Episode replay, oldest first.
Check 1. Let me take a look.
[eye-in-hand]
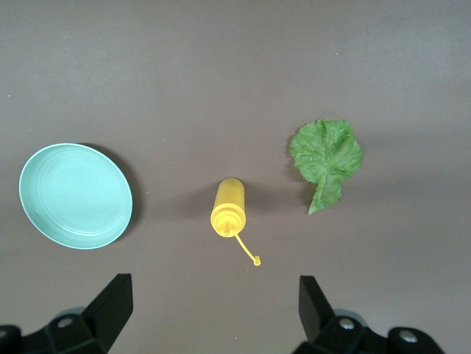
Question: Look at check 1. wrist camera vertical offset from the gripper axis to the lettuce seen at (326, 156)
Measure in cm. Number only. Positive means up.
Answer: 5.9

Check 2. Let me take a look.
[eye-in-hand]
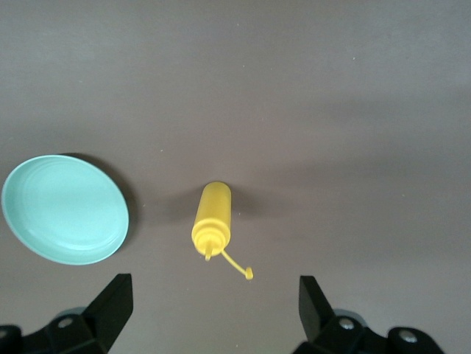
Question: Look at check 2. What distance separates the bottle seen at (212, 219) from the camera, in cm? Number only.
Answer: 34.5

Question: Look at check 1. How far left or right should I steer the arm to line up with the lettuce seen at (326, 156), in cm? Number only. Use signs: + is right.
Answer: 16.5

